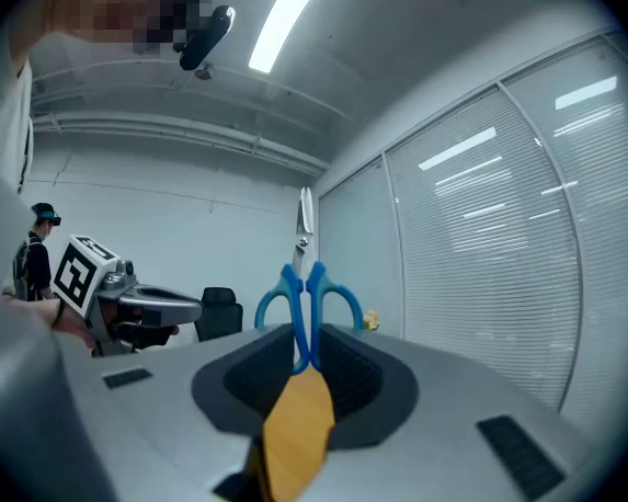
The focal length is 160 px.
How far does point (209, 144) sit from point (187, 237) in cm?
108.6

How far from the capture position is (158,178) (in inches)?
53.63

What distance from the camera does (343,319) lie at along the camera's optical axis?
1572 millimetres

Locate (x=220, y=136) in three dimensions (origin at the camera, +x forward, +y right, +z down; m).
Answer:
(1.421, -1.012, -1.258)

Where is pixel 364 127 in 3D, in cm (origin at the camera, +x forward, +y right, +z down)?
(147.7, 55.6, -130.6)

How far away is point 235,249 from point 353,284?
53.21 inches

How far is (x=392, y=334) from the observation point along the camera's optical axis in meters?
1.112

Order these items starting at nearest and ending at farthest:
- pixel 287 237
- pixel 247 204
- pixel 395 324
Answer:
pixel 395 324 < pixel 247 204 < pixel 287 237

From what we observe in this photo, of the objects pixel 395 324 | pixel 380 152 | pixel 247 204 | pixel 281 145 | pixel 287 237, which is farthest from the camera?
pixel 287 237

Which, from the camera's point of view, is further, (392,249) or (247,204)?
(247,204)

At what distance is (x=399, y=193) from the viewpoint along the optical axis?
1.173 m

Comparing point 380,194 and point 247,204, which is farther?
point 247,204

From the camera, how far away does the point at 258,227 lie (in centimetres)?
197.3

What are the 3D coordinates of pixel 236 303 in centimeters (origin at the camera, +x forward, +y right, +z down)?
(156.3, -79.4, 54.4)

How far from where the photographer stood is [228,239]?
1764 mm

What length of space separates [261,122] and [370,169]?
1778 mm

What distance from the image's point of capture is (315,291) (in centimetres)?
12.1

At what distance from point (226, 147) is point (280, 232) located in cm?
123.7

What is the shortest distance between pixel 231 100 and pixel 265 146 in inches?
31.47

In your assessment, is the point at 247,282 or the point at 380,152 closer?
the point at 380,152

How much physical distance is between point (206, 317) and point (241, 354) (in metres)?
1.670

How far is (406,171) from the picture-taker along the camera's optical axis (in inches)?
44.05

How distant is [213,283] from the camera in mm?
1618
